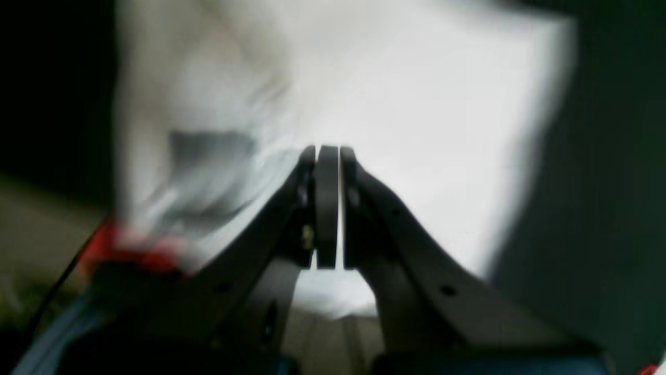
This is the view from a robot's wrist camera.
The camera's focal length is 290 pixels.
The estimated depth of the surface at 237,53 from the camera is 163 millimetres.
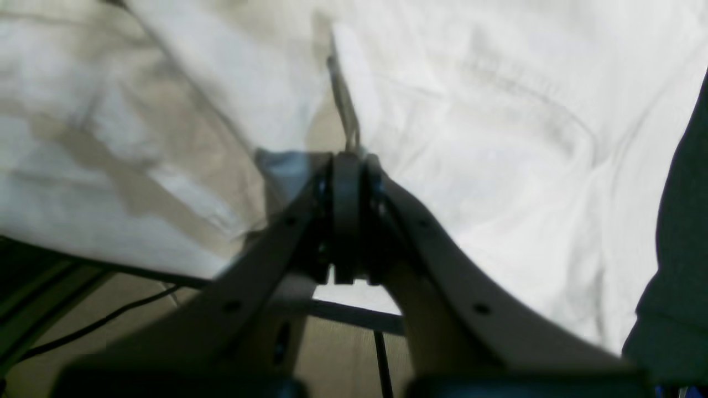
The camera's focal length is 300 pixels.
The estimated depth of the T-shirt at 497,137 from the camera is 139 millimetres.
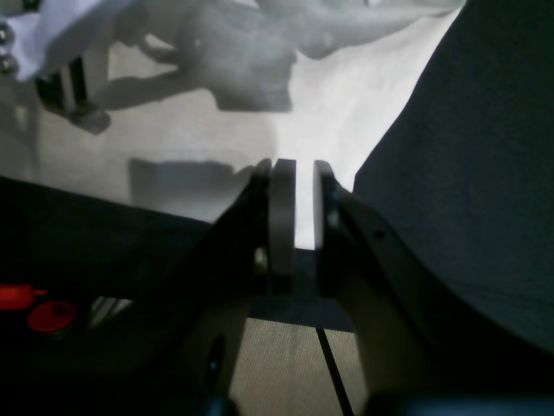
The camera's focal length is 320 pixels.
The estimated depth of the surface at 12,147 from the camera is 159 millimetres.
